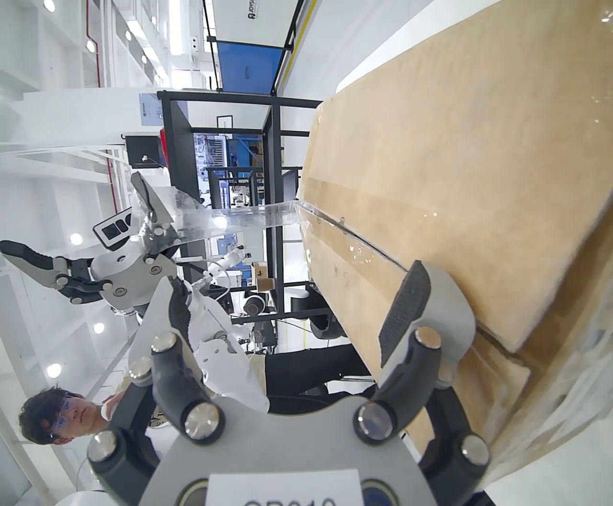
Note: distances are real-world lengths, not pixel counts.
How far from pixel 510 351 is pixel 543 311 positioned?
0.017 meters

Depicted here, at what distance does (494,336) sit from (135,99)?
4.140 m

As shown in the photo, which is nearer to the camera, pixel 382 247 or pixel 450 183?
pixel 450 183

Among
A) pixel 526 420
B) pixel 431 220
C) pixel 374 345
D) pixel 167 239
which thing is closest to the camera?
pixel 526 420

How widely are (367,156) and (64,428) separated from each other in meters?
1.224

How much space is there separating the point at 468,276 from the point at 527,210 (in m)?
0.031

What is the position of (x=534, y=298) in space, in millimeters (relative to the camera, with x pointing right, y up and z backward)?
(70, -15, -64)

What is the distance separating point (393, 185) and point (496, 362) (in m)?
0.092

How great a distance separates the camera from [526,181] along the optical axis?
0.067 m

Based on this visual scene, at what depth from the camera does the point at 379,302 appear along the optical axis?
15.4cm

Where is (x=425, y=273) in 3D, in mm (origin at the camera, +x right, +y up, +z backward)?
(47, -10, -87)

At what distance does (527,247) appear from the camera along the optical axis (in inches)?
2.60

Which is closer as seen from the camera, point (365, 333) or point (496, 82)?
point (496, 82)

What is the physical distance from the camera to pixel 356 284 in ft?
0.606

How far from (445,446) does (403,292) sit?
4.9 centimetres

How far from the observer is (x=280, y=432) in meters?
0.056

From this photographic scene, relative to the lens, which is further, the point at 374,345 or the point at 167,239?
the point at 167,239

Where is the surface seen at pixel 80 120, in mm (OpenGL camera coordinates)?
(-2972, 1716, -2924)

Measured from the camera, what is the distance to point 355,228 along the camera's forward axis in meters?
0.173

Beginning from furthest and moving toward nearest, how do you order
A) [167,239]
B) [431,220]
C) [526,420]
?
[167,239]
[431,220]
[526,420]

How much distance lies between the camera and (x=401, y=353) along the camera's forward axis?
0.071 m

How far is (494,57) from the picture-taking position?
8.5cm

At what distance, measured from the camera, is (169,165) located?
71.1 cm
